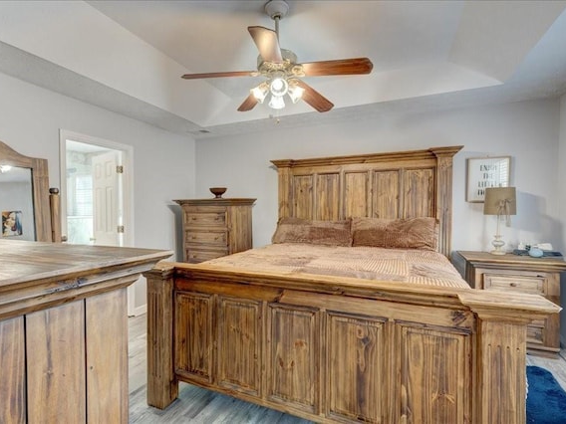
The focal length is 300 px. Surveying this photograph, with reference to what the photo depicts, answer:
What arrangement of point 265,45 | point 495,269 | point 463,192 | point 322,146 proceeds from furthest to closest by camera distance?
point 322,146 → point 463,192 → point 495,269 → point 265,45

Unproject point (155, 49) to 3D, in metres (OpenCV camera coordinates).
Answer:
(-1.20, -1.54, 2.80)

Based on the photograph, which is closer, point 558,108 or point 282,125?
point 558,108

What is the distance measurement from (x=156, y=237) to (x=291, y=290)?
2.91 m

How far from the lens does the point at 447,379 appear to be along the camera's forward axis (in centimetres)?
138

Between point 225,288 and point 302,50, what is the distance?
221 centimetres

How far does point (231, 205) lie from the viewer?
3.77 m

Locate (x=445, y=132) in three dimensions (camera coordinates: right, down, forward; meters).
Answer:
(1.84, -0.89, 3.38)

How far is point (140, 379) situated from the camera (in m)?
2.31

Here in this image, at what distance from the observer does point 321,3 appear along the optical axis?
7.00 ft

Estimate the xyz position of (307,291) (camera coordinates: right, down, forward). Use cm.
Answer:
(13, 43, 163)

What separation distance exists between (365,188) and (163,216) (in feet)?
8.88

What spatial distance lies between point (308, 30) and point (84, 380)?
266cm

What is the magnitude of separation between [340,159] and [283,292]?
2414mm

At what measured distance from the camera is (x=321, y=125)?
395cm

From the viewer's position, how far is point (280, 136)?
417 cm

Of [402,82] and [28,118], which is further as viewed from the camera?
[402,82]

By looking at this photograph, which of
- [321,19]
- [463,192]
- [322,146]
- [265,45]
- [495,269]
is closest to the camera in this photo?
[265,45]

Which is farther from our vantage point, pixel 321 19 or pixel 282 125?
pixel 282 125

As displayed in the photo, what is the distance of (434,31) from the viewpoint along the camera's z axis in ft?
7.83

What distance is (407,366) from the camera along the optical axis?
1434 mm

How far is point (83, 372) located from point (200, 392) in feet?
5.89

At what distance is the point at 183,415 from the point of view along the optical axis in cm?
188
